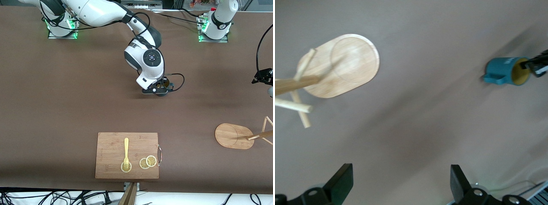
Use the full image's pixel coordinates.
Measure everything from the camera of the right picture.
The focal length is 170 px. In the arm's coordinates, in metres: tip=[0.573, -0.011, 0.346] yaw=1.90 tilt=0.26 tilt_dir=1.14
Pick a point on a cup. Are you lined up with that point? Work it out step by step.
Cup: pixel (507, 71)
Where the gripper would land: (387, 95)
Offset right in the image: about 0.320 m
Offset up in the image: about 0.068 m
Image right, in the arm's axes = (cos(yaw), sin(yaw)) = (cos(1.90), sin(1.90)) = (-0.323, 0.946)
Image up, in the arm's axes = (-sin(yaw), cos(yaw)) = (-0.946, -0.323)
Move = offset right * image right + offset up * image up = 0.320 * (-0.323, 0.946) + 0.068 * (-0.946, -0.323) = (-0.168, 0.281) m
Goal = tip + move = (0.573, -0.011) + (-0.168, 0.281) = (0.405, 0.270) m
Length of the move = sqrt((-0.168)^2 + 0.281^2) = 0.327 m
Lined up (within 0.02 m)? 0.327 >= 0.02, so no
